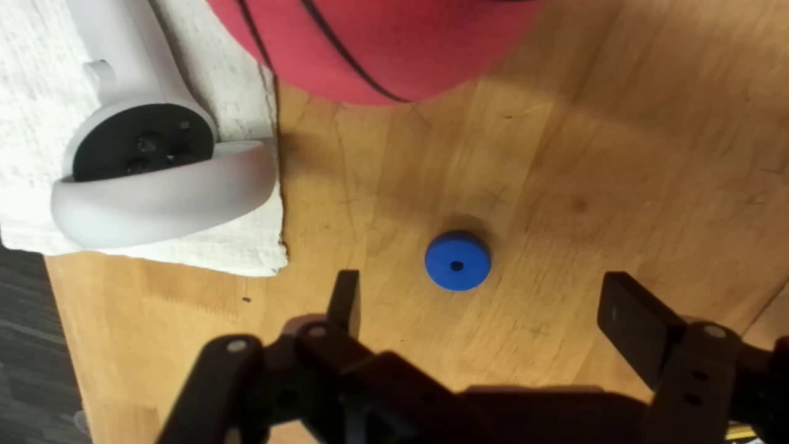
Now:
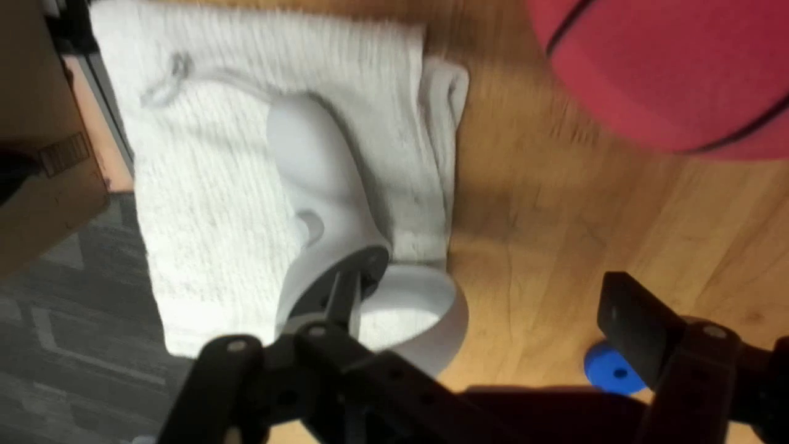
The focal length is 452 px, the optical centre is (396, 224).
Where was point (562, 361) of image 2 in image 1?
[405, 258]
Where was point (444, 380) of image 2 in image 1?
[296, 283]
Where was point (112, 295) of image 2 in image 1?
hidden
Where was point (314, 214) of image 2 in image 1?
[105, 63]
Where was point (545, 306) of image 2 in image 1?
[382, 196]
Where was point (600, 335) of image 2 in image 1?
[438, 229]
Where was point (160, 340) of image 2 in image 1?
hidden
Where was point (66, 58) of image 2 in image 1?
out of view
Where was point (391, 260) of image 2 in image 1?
[218, 138]
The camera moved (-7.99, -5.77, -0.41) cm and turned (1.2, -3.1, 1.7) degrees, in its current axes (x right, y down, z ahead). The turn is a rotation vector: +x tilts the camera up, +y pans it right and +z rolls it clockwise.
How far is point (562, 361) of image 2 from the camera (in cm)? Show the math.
Match in image 1: (405, 258)
Lens distortion: small
Corrected for the turn = (405, 258) rotated by (-1.2, 3.1, -1.7) degrees = (431, 267)
Parallax in x = 431 - 562 = -131 px
Pixels from centre = 431 - 396 = 35 px
Depth = (focal length · move right - pixels from centre · move ahead) / parallax = (452 · (-7.99) - 35 · (-0.41)) / (-131) = (-3611.48 - (-14.35)) / (-131) = -3597.13 / (-131) = 27.5 cm
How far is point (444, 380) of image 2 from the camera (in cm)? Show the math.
Match in image 1: (296, 283)
Lens distortion: small
Corrected for the turn = (296, 283) rotated by (-1.2, 3.1, -1.7) degrees = (323, 295)
Parallax in x = 323 - 444 = -121 px
Pixels from centre = 323 - 396 = -73 px
Depth = (focal length · move right - pixels from centre · move ahead) / parallax = (452 · (-7.99) - (-73) · (-0.41)) / (-121) = (-3611.48 - 29.93) / (-121) = -3641.41 / (-121) = 30.1 cm
